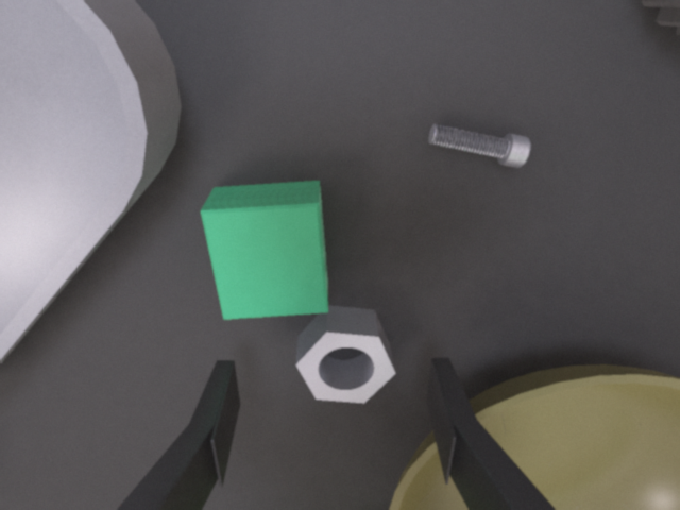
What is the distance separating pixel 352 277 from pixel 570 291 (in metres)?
0.067

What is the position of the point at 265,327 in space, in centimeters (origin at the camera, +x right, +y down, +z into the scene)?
(-2.3, 2.3, 14.7)

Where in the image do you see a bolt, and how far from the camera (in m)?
(483, 143), 0.116 m

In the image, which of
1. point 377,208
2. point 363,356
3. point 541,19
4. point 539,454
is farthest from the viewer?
point 539,454

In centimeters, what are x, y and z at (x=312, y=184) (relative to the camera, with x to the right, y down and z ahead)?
(-0.7, -1.8, 12.2)

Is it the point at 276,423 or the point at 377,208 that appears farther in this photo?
the point at 276,423

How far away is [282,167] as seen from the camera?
0.123m

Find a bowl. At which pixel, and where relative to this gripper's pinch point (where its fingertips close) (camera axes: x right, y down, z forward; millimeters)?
(572, 440), offset (86, 31, 38)

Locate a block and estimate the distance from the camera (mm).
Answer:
(268, 249), 115 mm

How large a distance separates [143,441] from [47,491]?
0.049 metres

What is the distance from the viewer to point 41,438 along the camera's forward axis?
167mm

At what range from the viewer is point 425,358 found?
15.6cm

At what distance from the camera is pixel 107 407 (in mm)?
161

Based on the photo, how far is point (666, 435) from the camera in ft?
0.533

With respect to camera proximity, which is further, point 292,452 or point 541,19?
point 292,452

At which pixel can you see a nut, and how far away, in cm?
(350, 372), 14.9 cm

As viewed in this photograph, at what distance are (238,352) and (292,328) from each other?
0.065 feet

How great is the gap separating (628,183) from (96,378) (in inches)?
6.75

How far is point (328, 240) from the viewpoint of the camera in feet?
0.439

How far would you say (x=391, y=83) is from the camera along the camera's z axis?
11.4cm

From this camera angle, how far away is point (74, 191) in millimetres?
121
